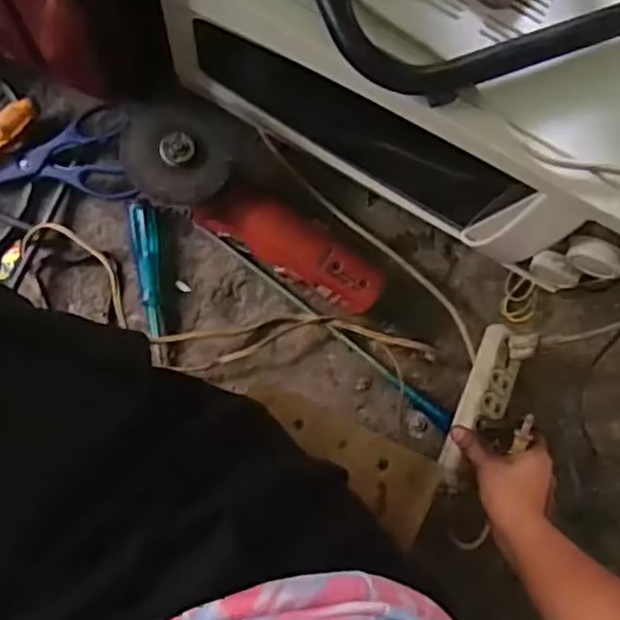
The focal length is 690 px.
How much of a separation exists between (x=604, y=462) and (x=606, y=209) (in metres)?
0.367

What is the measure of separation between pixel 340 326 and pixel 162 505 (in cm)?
39.5

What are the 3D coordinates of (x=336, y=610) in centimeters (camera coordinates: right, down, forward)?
(1.3, 15.2, 34.8)

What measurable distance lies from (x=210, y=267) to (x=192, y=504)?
1.304ft

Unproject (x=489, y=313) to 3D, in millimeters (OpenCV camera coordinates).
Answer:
(194, 4, 745)

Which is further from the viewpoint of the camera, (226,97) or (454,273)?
(454,273)

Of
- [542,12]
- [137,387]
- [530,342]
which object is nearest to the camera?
[137,387]

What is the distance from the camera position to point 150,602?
0.338 m

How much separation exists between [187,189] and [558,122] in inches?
12.71

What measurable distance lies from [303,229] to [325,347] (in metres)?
0.132

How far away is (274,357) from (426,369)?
0.164 meters

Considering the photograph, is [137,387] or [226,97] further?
[226,97]

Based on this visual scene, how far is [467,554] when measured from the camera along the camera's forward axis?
68.8cm

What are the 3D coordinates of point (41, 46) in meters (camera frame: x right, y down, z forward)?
(-0.241, -0.236, 0.622)

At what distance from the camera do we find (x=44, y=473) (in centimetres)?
35.3

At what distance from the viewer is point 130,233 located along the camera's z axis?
695 mm

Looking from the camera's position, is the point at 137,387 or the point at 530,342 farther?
the point at 530,342

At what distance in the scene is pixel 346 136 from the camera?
2.510 ft

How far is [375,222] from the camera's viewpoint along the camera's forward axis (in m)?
0.744

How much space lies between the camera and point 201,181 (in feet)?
2.090

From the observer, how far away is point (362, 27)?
0.466 metres

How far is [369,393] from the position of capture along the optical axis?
0.730m

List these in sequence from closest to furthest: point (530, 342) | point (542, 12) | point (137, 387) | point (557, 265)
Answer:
point (137, 387) → point (542, 12) → point (557, 265) → point (530, 342)
